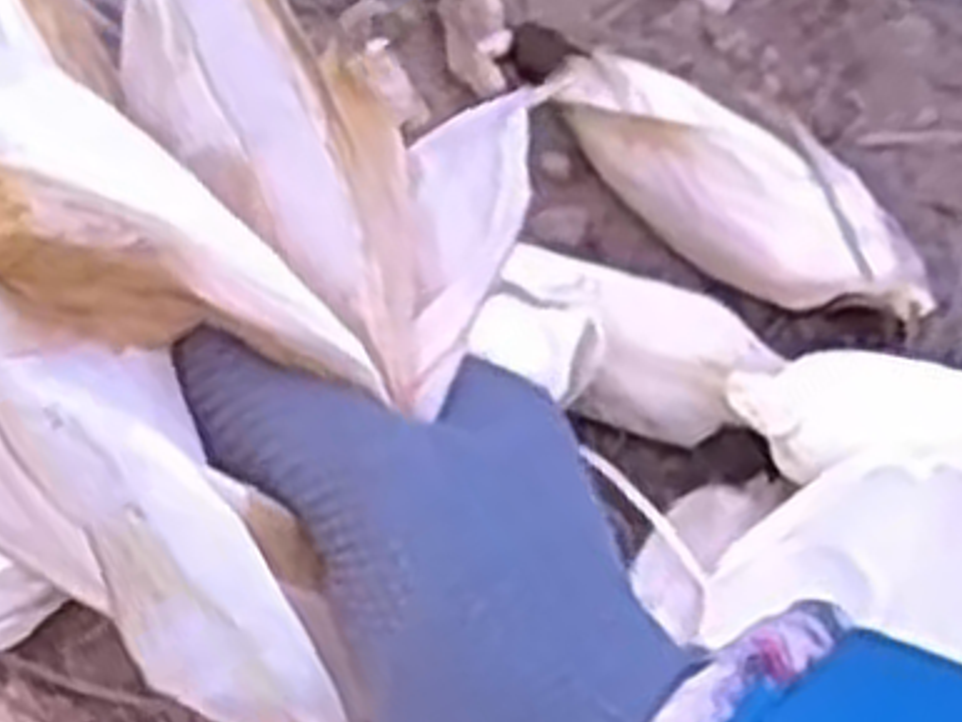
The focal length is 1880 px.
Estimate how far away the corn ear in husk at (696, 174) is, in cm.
90.8
